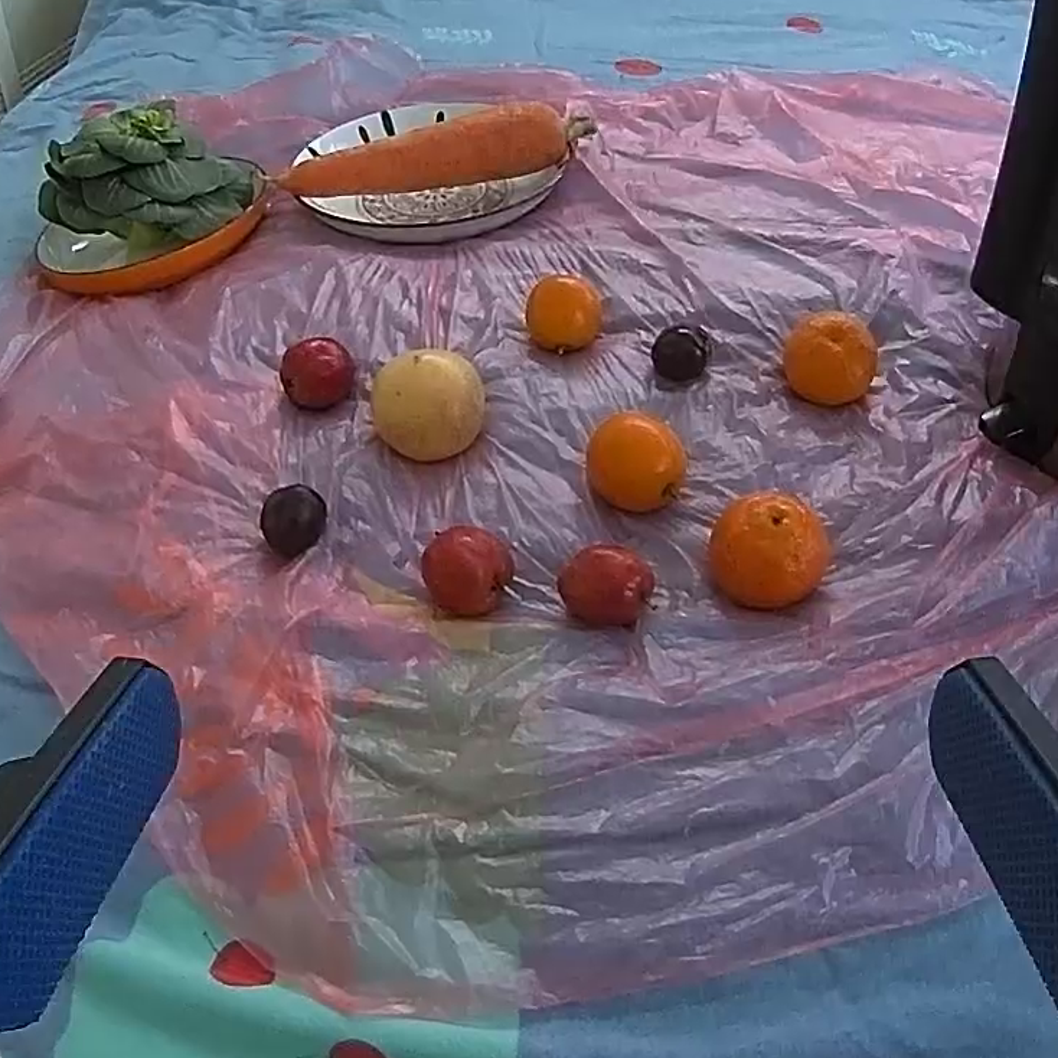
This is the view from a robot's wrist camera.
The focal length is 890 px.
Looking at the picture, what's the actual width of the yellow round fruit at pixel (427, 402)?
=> roughly 4.9 centimetres
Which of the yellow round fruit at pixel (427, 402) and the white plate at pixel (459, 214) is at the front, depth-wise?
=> the yellow round fruit
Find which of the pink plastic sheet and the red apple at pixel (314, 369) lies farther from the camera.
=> the red apple
